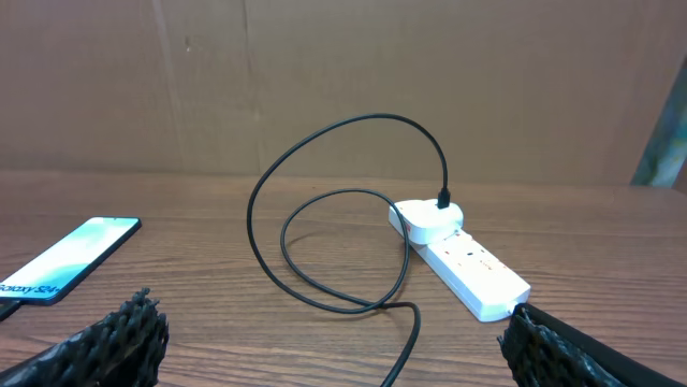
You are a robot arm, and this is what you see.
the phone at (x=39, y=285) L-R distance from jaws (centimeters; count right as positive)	-32
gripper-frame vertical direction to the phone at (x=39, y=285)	down
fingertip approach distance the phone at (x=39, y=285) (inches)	8
